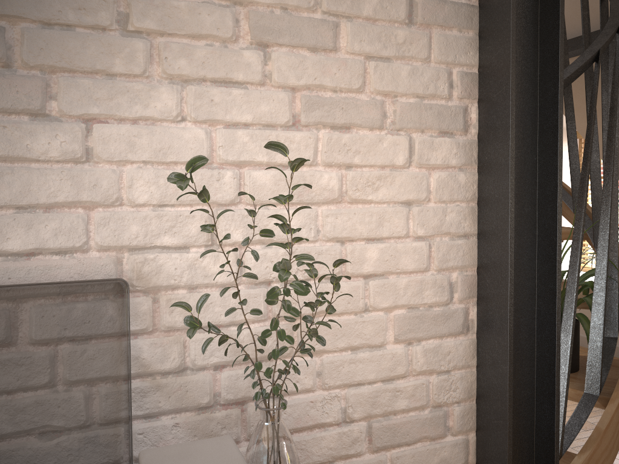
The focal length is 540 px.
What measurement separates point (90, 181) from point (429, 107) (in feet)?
2.17

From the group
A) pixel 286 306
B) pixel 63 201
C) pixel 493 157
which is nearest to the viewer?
pixel 286 306

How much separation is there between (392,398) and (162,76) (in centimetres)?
75

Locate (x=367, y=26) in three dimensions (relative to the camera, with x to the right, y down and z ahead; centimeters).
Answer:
(11, -35, 104)

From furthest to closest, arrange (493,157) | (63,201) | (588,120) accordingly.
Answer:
1. (588,120)
2. (493,157)
3. (63,201)

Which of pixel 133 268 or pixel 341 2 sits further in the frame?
pixel 341 2

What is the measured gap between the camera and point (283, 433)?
2.71ft

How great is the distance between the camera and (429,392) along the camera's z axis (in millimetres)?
1116

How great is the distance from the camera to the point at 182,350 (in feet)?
3.03

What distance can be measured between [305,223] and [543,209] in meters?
0.52

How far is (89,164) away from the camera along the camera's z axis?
0.86 m

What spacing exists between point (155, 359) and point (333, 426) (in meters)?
0.37

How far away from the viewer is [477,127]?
1140mm

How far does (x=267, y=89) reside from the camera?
97cm

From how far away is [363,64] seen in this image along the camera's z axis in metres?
1.04

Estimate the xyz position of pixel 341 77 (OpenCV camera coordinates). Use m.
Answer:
(0.06, -0.25, 1.02)

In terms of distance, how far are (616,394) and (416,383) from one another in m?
0.88

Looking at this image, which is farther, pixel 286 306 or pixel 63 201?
pixel 63 201

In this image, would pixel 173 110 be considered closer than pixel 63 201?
No

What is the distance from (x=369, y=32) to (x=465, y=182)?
37 cm

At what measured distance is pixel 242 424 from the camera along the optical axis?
0.97 m

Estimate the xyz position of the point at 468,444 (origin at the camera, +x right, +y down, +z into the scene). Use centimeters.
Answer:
(34, 51, 116)

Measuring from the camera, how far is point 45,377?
83 cm
